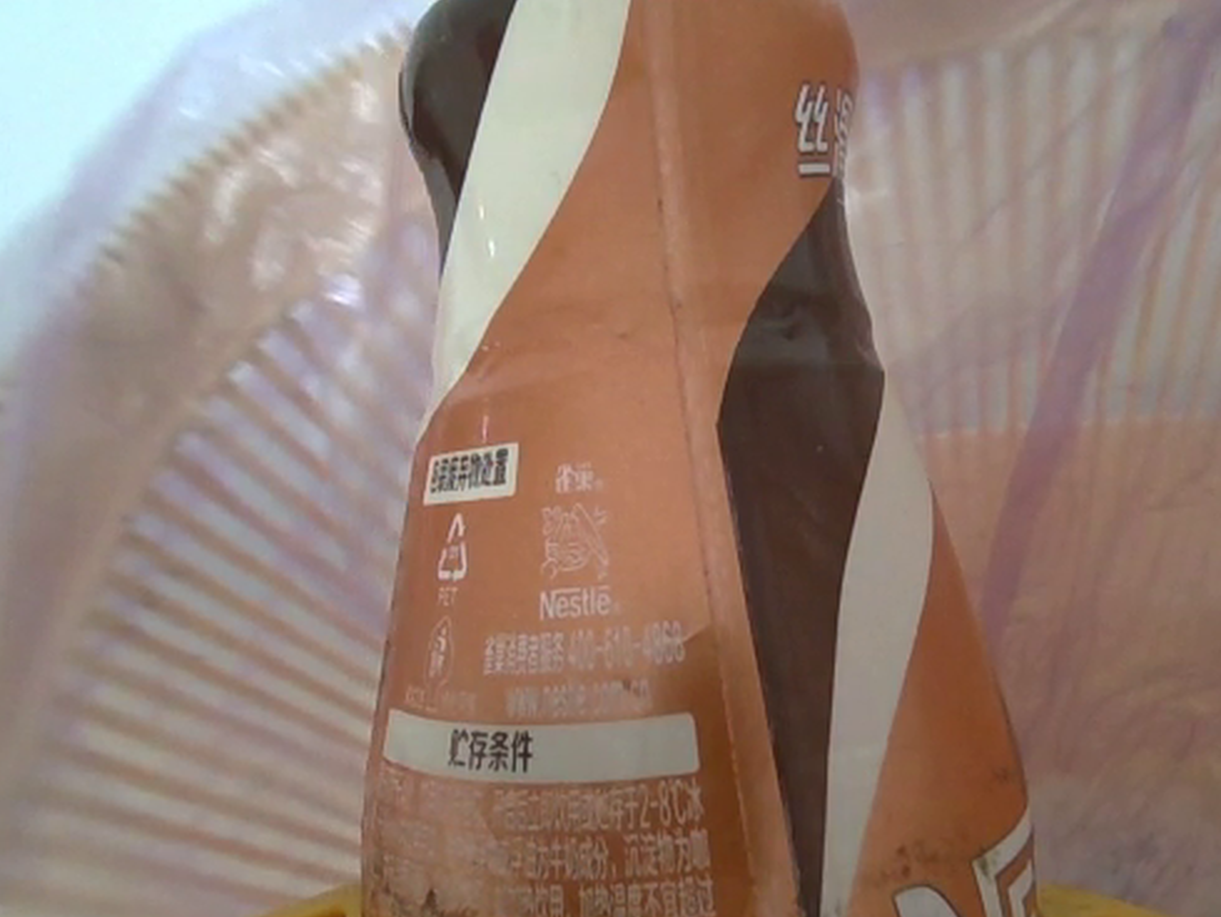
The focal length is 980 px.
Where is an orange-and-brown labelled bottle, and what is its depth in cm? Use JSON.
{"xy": [679, 629], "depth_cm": 6.0}
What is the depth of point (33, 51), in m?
0.297
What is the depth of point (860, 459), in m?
0.067
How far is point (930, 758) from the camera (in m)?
0.064
